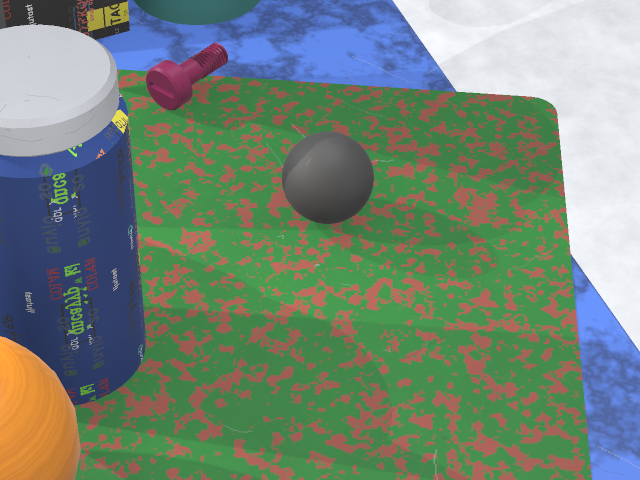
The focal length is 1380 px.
### between the ball at pixel 327,177 and the surface at 1,16 which is further from camera
The surface at 1,16.

### Can you tell if the bolt at pixel 181,78 is more than 100 centimeters away from the camera? Write 1 for yes and 0 for no.
0

### From this vantage point, how far off is the surface at 253,355?
Approx. 54.2 centimeters.

### Find the depth of the surface at 42,221.
Approx. 45.0 centimeters.

### What is the Euclidean distance between the bolt at pixel 181,78 and the ball at pixel 327,177?
Approx. 11.1 centimeters.

### please estimate depth for the surface at 18,429
Approx. 43.0 centimeters.

### How far into the scene is the surface at 51,357, counting from the camera?
Approx. 49.3 centimeters.

